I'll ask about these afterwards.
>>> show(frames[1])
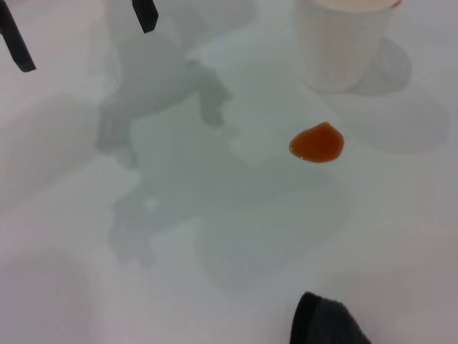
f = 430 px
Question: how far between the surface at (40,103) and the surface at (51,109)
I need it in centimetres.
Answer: 1.3 centimeters

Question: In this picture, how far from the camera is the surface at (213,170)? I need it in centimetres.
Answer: 31.4 centimeters

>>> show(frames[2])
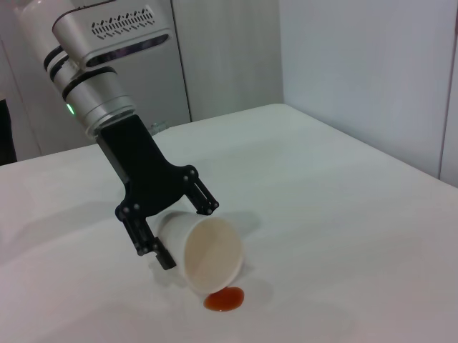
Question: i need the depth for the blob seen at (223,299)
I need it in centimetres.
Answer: 41.8 centimeters

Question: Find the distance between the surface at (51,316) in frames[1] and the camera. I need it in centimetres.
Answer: 26.3 centimeters

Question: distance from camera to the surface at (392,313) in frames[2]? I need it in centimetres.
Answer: 38.5 centimeters

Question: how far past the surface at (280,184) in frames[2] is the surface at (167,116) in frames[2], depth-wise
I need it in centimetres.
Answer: 98.7 centimeters

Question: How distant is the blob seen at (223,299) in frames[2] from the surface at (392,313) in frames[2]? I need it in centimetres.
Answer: 15.3 centimeters

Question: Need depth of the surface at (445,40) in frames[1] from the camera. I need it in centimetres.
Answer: 37.3 centimeters

